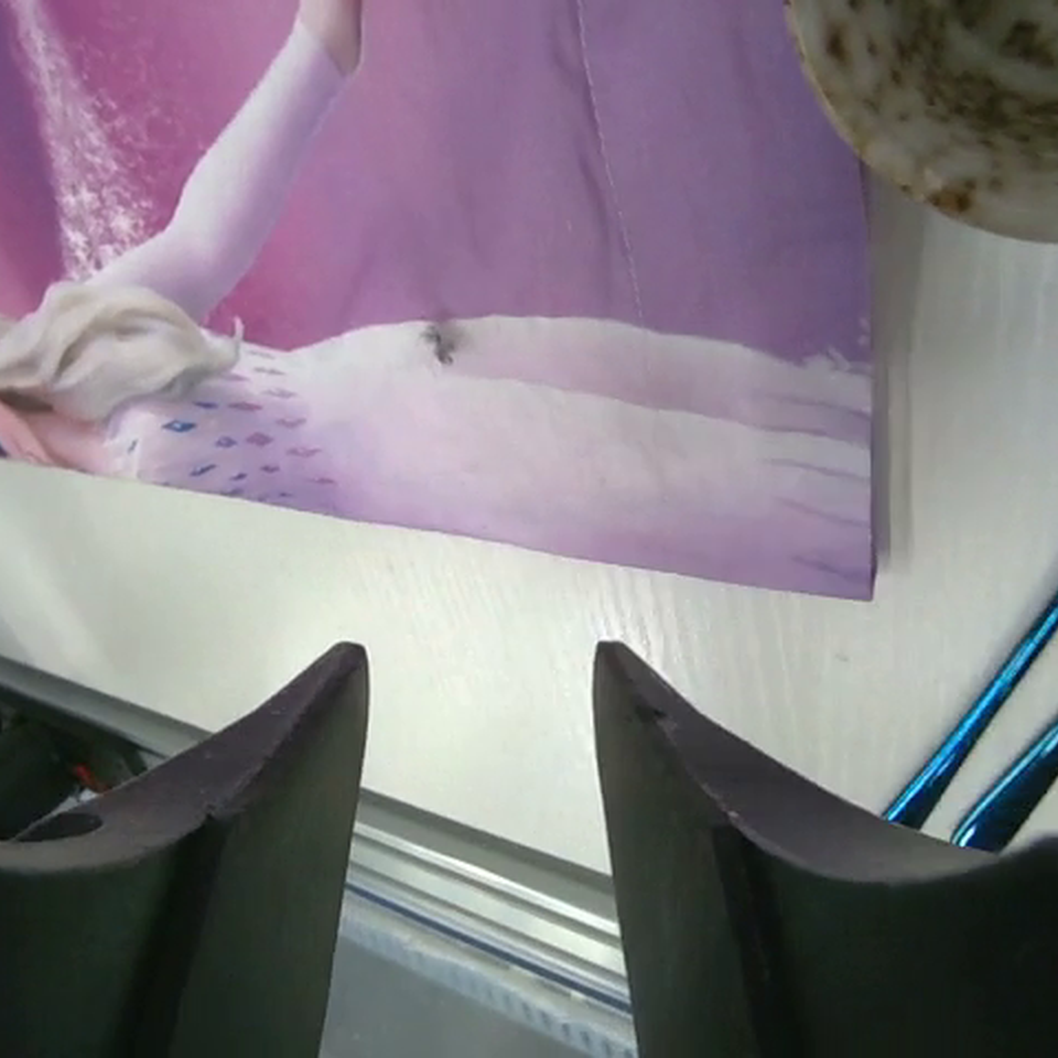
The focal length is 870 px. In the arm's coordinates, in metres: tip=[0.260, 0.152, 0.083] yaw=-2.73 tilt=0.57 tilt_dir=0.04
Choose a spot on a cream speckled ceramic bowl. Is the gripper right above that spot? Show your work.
Cream speckled ceramic bowl: at (1045, 120)
Where the gripper would land: (640, 460)
Offset right in the picture ≈ 0.055 m
Offset up in the picture ≈ 0.082 m
Picture right, in the arm's axes = (cos(yaw), sin(yaw)) = (cos(-2.73), sin(-2.73)) = (-0.916, -0.400)
Picture up, in the arm's axes = (-sin(yaw), cos(yaw)) = (0.400, -0.916)
Move = offset right × picture right + offset up × picture up = 0.055 × (-0.916, -0.400) + 0.082 × (0.400, -0.916) = (-0.018, -0.097) m
Target = tip + move = (0.260, 0.152) + (-0.018, -0.097) = (0.242, 0.055) m
Length of the move = √((-0.018)² + (-0.097)²) = 0.099 m
Lined up (within 0.02 m)? 0.099 ≥ 0.02, so no
